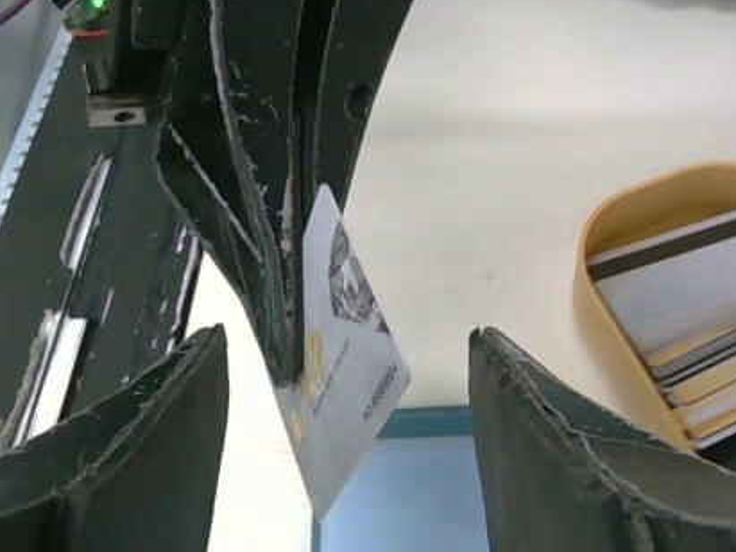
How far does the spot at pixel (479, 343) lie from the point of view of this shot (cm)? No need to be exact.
I'd estimate 14 centimeters.
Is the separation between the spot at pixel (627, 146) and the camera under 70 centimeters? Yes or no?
Yes
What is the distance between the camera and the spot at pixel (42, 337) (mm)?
Maybe 377 millimeters.
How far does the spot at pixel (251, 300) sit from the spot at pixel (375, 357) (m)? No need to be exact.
They're about 0.06 meters apart.
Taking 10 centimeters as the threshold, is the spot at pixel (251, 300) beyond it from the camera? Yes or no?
Yes
